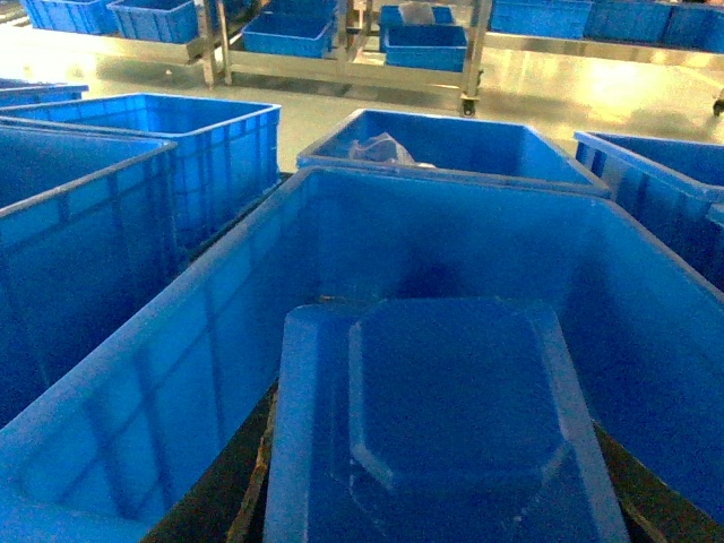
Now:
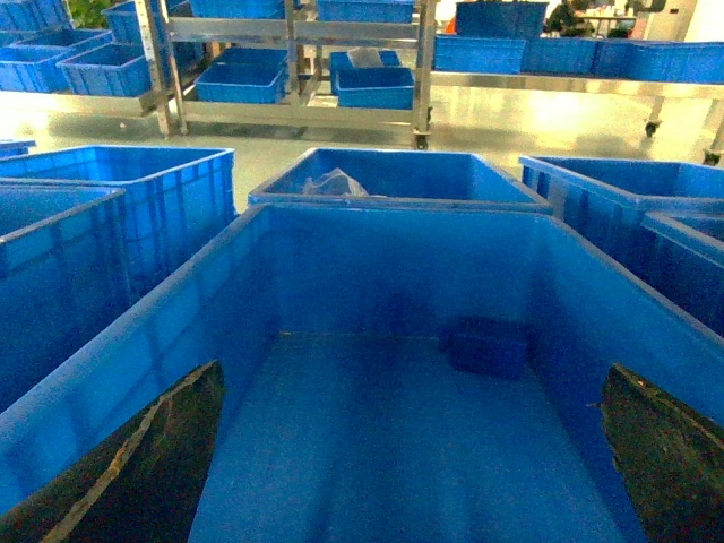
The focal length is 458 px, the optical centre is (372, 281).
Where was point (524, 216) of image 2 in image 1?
[579, 199]
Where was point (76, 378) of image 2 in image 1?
[141, 336]
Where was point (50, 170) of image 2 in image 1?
[102, 116]
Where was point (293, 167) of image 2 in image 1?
[341, 129]
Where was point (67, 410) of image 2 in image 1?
[133, 366]
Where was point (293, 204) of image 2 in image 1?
[341, 169]
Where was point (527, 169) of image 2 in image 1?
[582, 145]
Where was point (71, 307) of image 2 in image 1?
[123, 256]
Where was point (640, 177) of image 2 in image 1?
[706, 162]
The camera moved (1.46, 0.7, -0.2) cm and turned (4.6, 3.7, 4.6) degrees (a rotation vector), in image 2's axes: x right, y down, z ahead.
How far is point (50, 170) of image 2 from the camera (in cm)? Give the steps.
Same point in image 1: (102, 116)
Lens distortion: small
Without the rotation = (102, 116) rotated by (-4.6, -3.7, -4.6) degrees = (56, 174)
Parallax in x = 56 - 50 = 6 px, too small to triangulate
Depth by eye ≈ 83.3 cm
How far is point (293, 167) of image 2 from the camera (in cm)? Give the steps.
Same point in image 1: (341, 129)
Lens distortion: small
Without the rotation = (341, 129) rotated by (-4.6, -3.7, -4.6) degrees = (302, 172)
Parallax in x = 302 - 293 = 9 px, too small to triangulate
Depth by eye ≈ 70.3 cm
